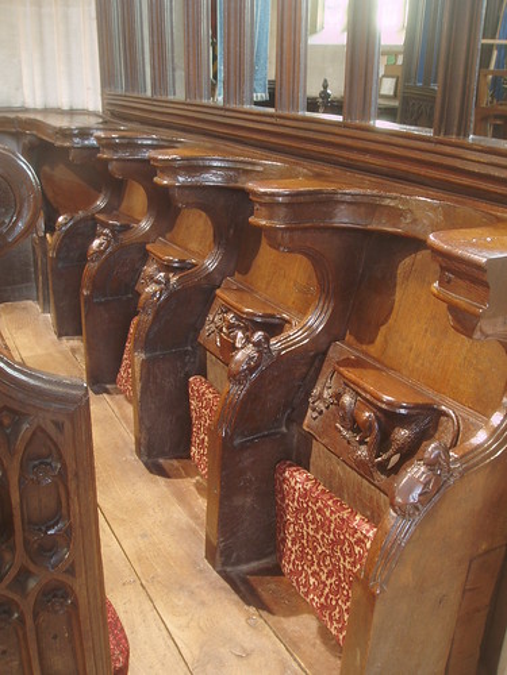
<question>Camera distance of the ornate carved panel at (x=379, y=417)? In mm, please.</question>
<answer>2412 mm</answer>
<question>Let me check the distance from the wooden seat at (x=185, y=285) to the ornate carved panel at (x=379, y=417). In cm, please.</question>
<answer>96.9 cm</answer>
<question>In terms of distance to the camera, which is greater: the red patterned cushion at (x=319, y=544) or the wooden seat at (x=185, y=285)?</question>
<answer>the wooden seat</answer>
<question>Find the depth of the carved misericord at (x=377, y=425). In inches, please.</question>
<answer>94.7 in</answer>
